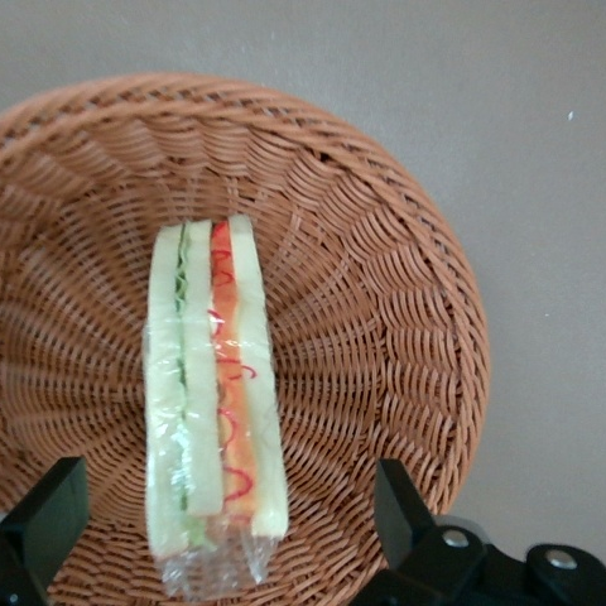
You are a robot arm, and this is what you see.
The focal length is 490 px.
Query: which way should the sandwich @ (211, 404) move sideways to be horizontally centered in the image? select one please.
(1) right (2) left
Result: (1)
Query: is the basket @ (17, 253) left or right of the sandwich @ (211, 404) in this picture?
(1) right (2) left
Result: (2)
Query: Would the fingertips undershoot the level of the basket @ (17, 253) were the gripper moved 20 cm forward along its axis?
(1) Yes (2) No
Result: (2)
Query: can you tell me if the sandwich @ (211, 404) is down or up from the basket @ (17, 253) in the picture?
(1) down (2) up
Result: (1)
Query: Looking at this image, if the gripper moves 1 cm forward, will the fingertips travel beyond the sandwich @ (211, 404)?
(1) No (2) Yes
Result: (1)
